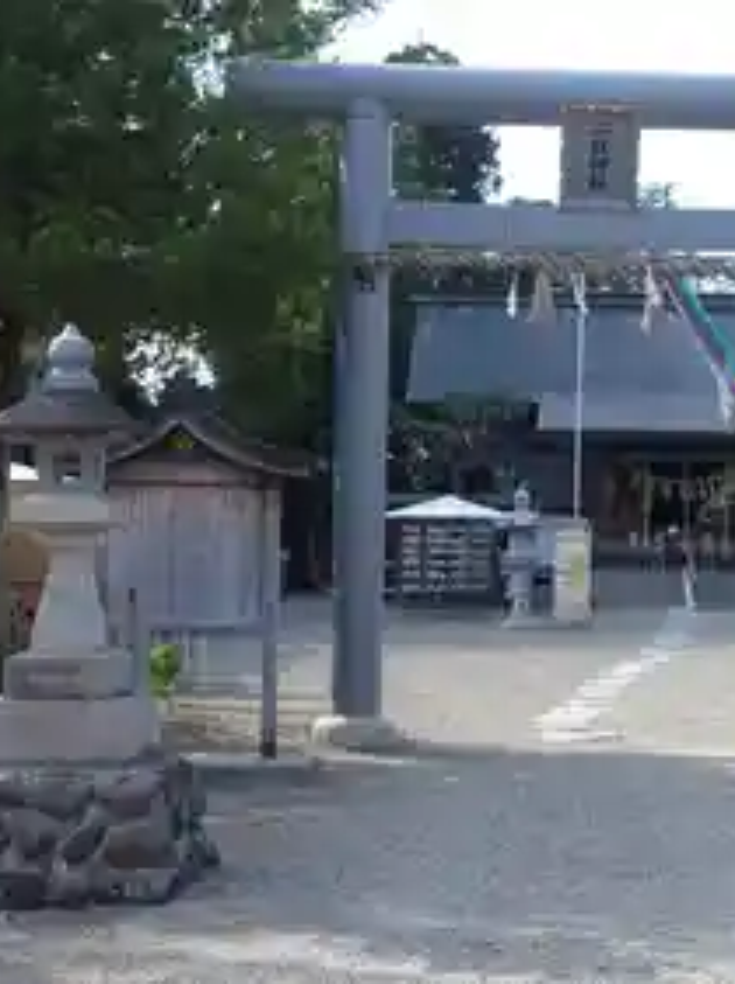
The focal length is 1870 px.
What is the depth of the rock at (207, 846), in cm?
982.8
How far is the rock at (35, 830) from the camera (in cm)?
889.8
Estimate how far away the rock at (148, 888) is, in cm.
895.3
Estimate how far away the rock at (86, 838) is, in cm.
891.4
